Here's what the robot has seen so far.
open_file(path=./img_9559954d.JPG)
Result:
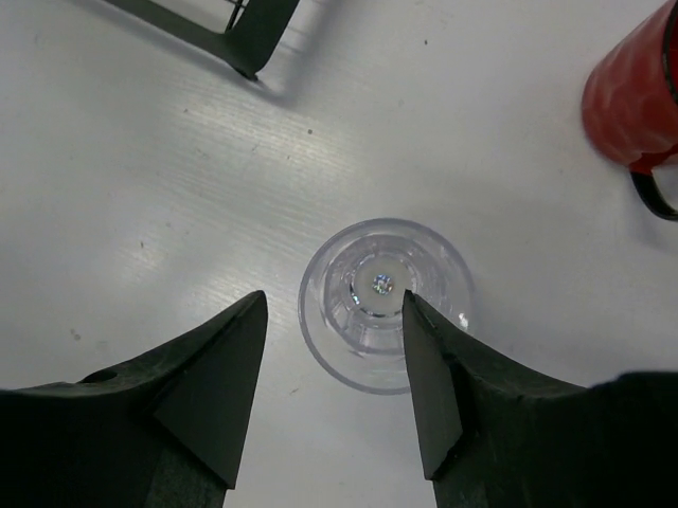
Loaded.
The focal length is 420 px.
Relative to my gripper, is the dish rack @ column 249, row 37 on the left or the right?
left
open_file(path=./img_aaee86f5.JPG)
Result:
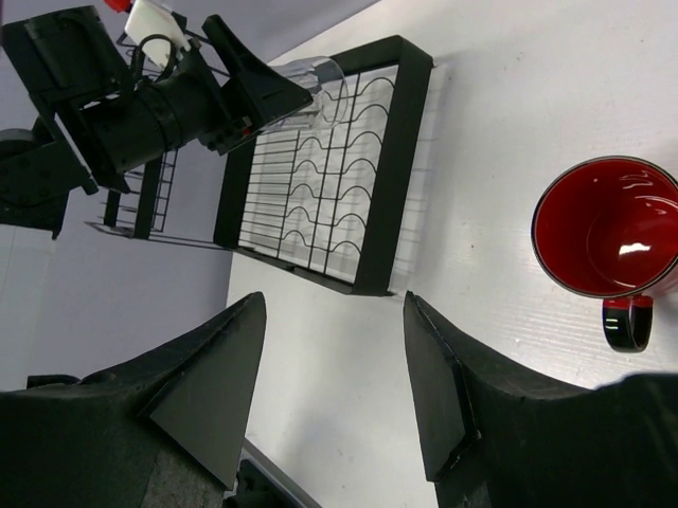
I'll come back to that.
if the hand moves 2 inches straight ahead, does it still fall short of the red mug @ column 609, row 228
yes
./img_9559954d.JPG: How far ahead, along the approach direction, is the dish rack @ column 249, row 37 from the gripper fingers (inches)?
6.0
